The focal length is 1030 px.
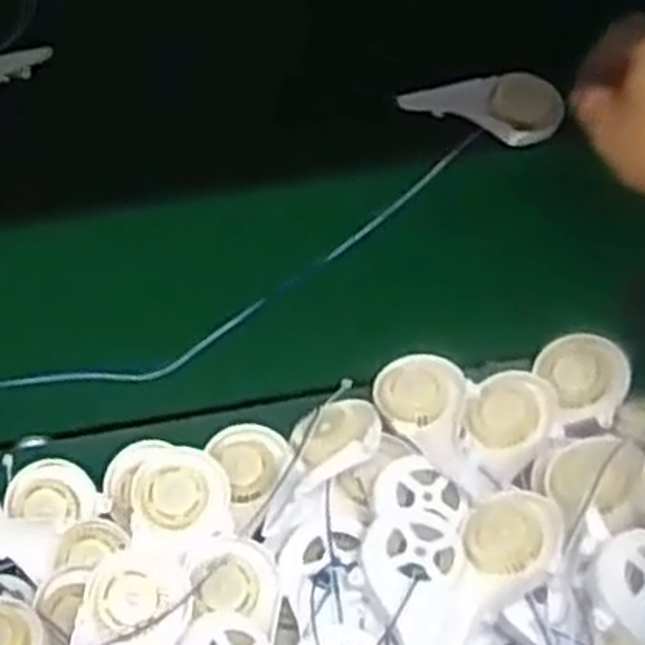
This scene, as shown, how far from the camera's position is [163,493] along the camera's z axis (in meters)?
0.455

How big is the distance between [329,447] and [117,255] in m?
0.185

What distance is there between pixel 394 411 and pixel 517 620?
117 mm

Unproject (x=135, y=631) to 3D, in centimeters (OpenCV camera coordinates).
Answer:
(-7.7, 12.7, 40.9)

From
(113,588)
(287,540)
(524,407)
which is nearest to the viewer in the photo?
(113,588)

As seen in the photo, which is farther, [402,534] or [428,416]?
[428,416]

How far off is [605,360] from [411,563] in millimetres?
157

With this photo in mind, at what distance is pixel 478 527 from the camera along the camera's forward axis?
44.8 centimetres

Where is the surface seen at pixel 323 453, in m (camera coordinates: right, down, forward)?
(0.000, 0.061, 0.474)

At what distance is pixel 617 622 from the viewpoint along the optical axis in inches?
16.41

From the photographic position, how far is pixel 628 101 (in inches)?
19.39

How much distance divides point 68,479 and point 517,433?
0.703 ft

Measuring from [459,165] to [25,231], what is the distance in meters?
0.253

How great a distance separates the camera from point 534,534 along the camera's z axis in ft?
1.470

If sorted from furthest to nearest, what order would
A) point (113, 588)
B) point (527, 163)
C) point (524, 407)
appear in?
point (527, 163) → point (524, 407) → point (113, 588)

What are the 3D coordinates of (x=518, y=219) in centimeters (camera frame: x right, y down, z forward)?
(11.1, -5.8, 61.2)

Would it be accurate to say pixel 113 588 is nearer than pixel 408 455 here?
Yes

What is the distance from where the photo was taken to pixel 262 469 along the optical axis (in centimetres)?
48.5

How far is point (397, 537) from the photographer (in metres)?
0.436

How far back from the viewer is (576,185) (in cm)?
60.5

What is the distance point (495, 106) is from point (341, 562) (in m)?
0.304

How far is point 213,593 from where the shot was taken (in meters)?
0.432

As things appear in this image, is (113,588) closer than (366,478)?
Yes
